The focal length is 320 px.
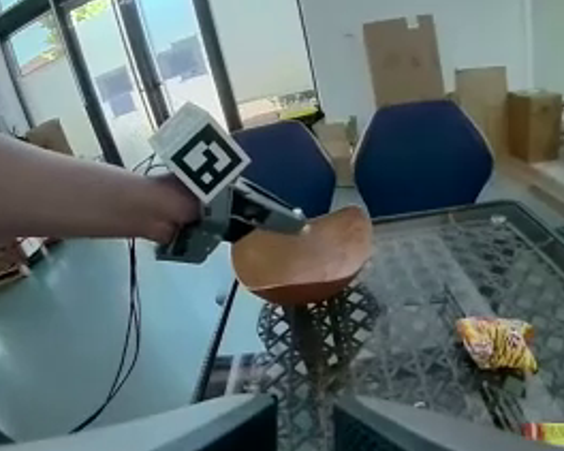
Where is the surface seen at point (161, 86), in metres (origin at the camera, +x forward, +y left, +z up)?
(3.429, 1.361, 1.559)

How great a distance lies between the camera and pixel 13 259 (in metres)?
2.649

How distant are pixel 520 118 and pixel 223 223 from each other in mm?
3649

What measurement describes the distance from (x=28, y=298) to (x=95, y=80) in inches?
98.67

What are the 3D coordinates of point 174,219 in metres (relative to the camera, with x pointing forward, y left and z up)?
(0.333, 0.113, 0.007)

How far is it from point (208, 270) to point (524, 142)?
10.643 feet

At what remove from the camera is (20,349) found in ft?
5.910

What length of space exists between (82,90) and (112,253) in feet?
6.889

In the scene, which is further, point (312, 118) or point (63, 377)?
point (312, 118)

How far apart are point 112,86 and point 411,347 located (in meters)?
4.119

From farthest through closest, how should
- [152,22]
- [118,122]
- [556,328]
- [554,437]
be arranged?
[118,122]
[152,22]
[556,328]
[554,437]

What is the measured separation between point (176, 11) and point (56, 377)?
350.8cm

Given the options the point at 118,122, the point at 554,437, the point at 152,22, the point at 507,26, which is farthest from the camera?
the point at 118,122

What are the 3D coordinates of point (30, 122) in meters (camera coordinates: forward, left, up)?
(3.570, 3.226, 1.343)

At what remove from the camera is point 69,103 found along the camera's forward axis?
3477 millimetres

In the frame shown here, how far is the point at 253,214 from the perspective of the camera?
0.365 meters

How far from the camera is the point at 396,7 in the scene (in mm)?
2715

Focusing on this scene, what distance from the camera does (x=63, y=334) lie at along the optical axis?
186.0cm

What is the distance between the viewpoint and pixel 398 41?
2.710 metres

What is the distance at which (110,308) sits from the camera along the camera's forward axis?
2001 millimetres

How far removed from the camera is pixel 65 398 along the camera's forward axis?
1.390 m

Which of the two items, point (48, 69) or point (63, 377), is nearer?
point (63, 377)

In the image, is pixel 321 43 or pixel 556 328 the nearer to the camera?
pixel 556 328
